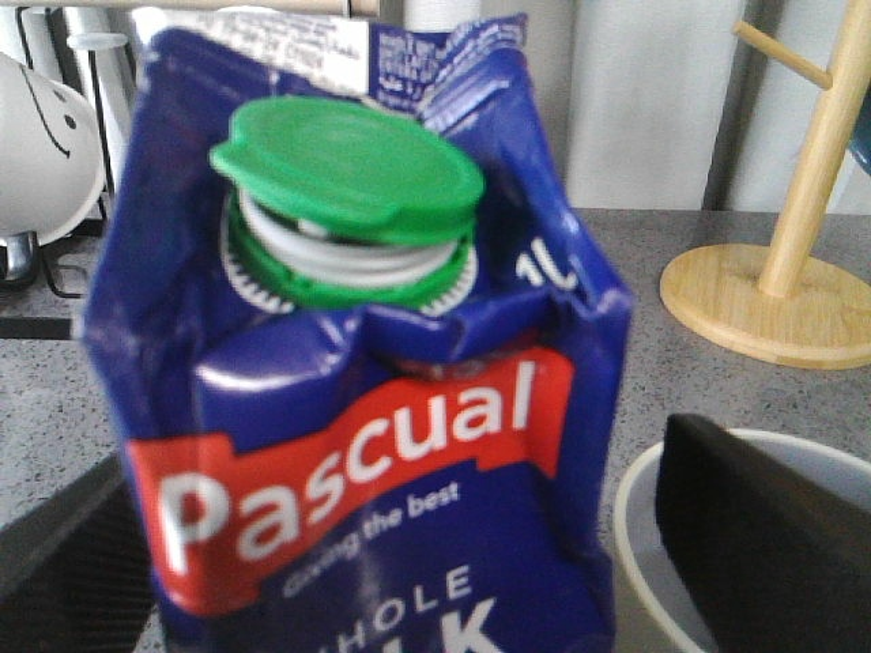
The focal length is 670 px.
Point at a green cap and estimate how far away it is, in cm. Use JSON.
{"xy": [358, 170], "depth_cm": 7.7}
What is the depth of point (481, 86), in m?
0.097
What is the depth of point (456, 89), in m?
0.100
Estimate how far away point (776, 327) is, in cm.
38.2
